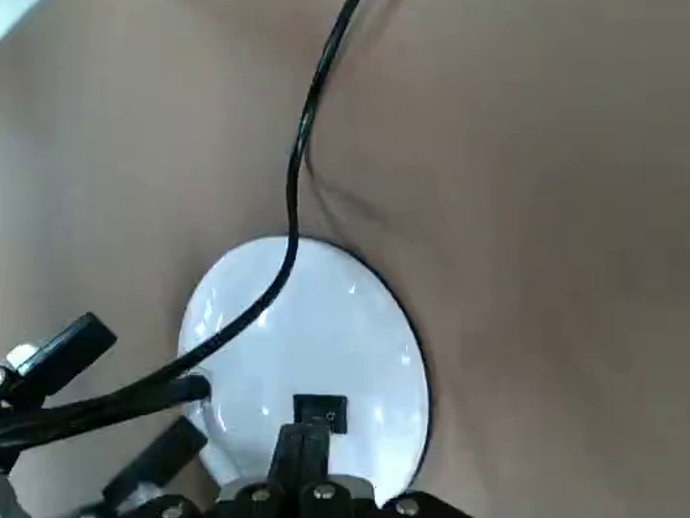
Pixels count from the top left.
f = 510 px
| camera-to-spot at x=682, y=388 distance | 16.2 centimeters. |
| camera range to the spot at x=432, y=374 | 20.5 centimeters. |
| point-to-point distance the spot at x=432, y=374–the small black switch at x=318, y=413 | 5.3 centimeters. |
| viewer distance to the small black switch at x=318, y=413 | 21.9 centimeters. |
| depth of the spot at x=401, y=65 | 21.1 centimeters. |
